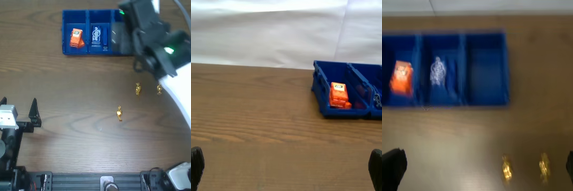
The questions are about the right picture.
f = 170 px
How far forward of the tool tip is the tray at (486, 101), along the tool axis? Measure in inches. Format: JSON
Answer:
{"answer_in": 11.8}
